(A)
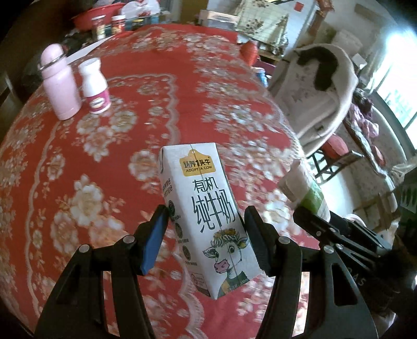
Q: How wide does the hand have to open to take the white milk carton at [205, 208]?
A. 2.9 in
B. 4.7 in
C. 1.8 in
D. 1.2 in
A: C
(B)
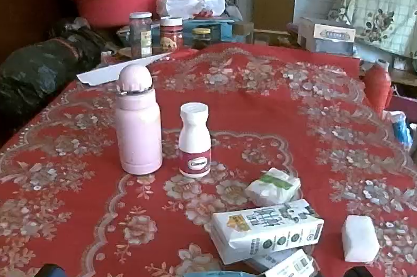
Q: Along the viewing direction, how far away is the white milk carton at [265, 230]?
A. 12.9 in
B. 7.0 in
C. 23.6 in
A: A
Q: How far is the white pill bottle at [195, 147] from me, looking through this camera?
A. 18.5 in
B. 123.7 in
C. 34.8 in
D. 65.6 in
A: A
